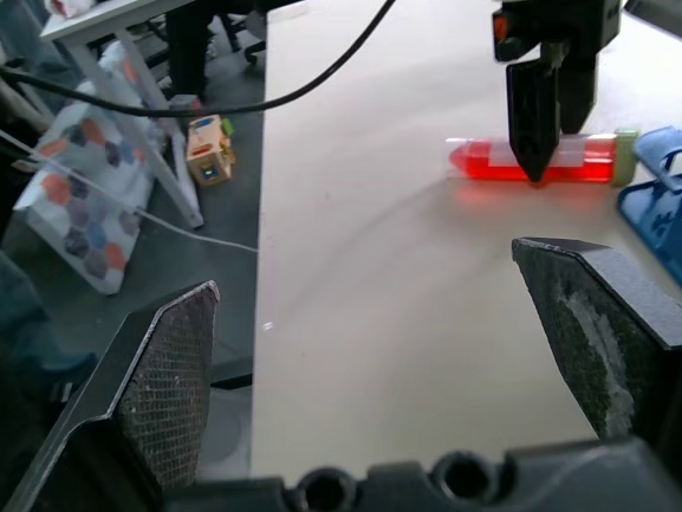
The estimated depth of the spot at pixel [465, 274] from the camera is 10.6 in.
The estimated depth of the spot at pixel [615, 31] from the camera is 10.0 in.
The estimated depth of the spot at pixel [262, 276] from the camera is 11.7 in.
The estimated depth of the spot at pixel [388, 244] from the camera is 11.7 in.
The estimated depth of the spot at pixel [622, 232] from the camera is 10.6 in.
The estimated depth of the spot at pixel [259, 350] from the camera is 10.1 in.
